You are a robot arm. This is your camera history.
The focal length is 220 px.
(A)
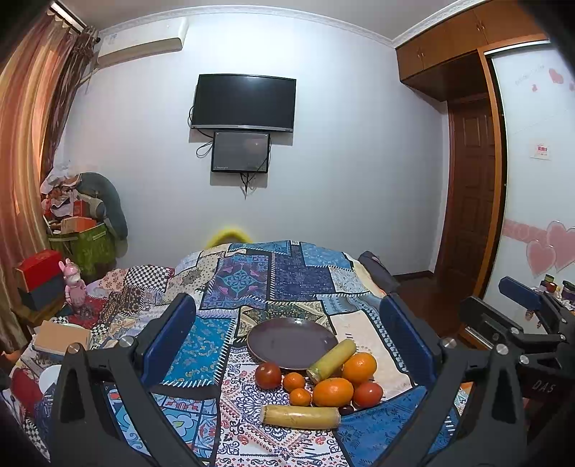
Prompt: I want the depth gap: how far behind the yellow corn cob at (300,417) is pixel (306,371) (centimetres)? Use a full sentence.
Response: Compared with the yellow corn cob at (300,417), pixel (306,371) is farther from the lens by 10.3 centimetres.

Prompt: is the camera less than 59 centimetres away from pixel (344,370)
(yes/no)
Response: yes

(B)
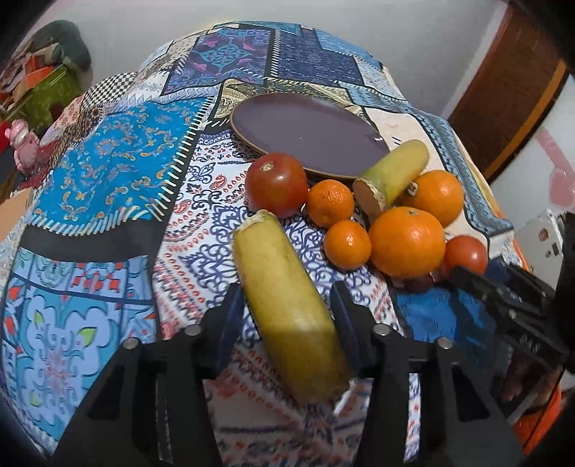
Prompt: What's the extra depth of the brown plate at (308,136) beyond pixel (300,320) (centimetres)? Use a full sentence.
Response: Taking pixel (300,320) as the reference, the brown plate at (308,136) is farther away by 14.7 centimetres.

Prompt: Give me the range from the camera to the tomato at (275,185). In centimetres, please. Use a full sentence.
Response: Judging by eye, the tomato at (275,185) is 14.4 centimetres from the camera.

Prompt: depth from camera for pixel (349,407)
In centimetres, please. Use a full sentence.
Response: In this image, the depth of pixel (349,407) is roughly 9.0 centimetres.

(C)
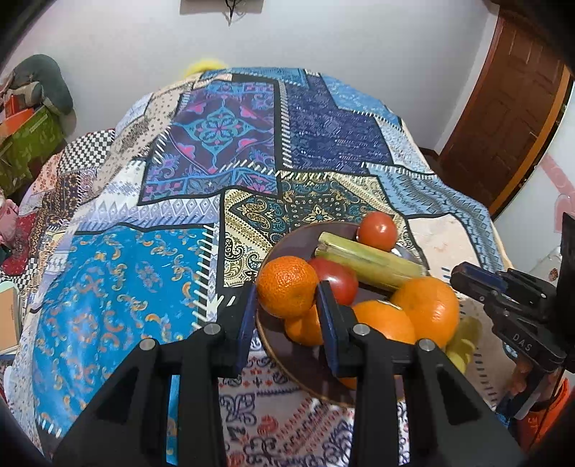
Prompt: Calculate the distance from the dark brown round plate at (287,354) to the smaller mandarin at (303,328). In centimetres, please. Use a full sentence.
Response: Between the dark brown round plate at (287,354) and the smaller mandarin at (303,328), the distance is 2.3 centimetres.

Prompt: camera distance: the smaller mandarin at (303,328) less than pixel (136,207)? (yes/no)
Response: yes

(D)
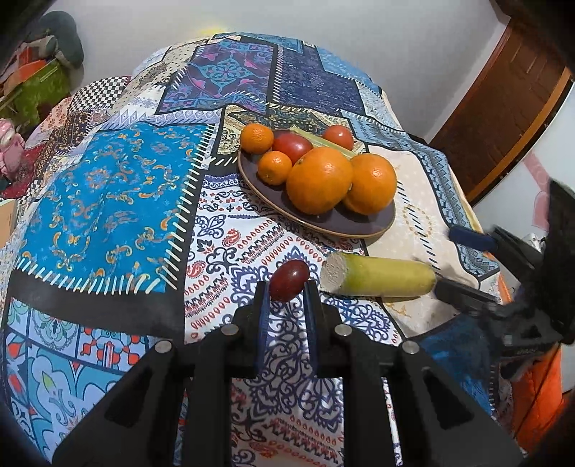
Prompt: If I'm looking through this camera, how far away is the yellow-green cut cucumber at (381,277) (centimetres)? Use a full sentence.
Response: The yellow-green cut cucumber at (381,277) appears at a camera distance of 15.7 centimetres.

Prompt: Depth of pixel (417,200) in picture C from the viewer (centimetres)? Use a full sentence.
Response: The depth at pixel (417,200) in picture C is 30.9 centimetres.

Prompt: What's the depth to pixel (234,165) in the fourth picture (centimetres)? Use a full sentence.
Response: The z-distance from the camera to pixel (234,165) in the fourth picture is 23.0 centimetres.

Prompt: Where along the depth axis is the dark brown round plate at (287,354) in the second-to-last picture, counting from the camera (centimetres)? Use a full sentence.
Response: The distance from the camera to the dark brown round plate at (287,354) in the second-to-last picture is 13.8 centimetres.

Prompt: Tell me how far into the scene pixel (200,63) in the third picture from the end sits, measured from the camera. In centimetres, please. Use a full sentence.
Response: The distance between the lens and pixel (200,63) in the third picture from the end is 33.1 centimetres.

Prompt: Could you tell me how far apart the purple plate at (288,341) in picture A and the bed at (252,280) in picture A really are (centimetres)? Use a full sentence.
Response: A straight line from the purple plate at (288,341) in picture A to the bed at (252,280) in picture A would be 29.2 centimetres long.

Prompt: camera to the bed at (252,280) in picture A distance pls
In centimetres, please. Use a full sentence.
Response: Along the camera's viewing axis, the bed at (252,280) in picture A is 69.4 centimetres out.

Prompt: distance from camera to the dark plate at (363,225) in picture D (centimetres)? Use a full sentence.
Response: The camera sees the dark plate at (363,225) in picture D at a depth of 22.0 centimetres.

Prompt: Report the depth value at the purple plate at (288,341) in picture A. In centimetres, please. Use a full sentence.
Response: The purple plate at (288,341) in picture A lies at roughly 43.9 centimetres from the camera.

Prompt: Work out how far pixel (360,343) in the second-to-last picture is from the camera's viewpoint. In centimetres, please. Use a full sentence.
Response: The camera sees pixel (360,343) in the second-to-last picture at a depth of 7.0 centimetres.

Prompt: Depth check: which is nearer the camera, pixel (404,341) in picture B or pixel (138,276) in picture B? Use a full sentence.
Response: Of pixel (138,276) in picture B and pixel (404,341) in picture B, the one nearer the lens is pixel (404,341) in picture B.

